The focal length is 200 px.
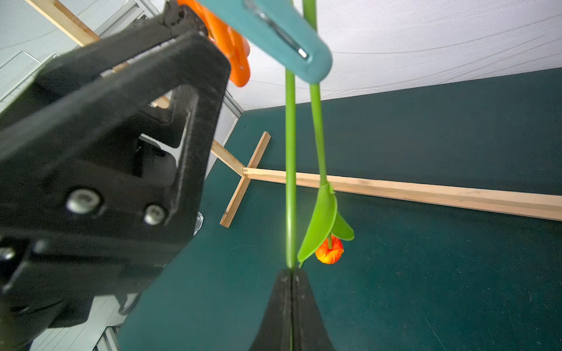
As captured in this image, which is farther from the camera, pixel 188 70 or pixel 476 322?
pixel 476 322

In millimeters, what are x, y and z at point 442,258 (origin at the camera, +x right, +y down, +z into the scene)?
(212, 113, 270)

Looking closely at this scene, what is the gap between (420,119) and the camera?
39.9 cm

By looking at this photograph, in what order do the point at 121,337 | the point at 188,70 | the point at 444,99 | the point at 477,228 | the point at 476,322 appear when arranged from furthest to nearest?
the point at 121,337, the point at 444,99, the point at 477,228, the point at 476,322, the point at 188,70

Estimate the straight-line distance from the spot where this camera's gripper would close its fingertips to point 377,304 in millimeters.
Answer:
255

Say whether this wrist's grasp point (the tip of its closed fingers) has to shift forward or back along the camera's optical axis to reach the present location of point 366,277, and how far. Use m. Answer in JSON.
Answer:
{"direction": "forward", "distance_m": 0.206}

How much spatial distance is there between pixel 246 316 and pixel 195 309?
0.455 feet

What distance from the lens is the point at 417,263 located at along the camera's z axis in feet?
0.92

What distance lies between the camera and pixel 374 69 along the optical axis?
1.534 ft

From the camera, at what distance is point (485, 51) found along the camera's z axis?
1.160 ft

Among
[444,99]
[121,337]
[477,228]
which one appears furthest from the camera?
[121,337]

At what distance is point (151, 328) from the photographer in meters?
0.45

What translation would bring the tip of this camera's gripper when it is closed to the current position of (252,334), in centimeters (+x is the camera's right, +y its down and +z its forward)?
(-6.0, 21.2, 24.2)

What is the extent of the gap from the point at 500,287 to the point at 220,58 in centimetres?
35.8

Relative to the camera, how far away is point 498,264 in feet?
0.79

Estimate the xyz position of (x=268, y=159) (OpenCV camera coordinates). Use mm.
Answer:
(-52, -29, 559)

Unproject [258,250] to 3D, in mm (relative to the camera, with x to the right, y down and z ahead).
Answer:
(-61, 159, 420)

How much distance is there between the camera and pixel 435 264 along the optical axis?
0.27 meters

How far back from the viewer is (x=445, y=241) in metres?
0.28

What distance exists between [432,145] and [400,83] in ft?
0.59

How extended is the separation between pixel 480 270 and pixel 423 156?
0.18 meters

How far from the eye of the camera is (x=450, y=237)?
0.28 metres

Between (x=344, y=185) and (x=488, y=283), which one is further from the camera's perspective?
(x=344, y=185)

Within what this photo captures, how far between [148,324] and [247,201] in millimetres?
347

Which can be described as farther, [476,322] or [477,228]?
[477,228]

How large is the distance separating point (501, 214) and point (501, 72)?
268mm

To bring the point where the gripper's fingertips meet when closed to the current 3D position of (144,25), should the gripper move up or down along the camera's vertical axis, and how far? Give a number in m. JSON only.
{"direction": "up", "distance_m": 0.125}
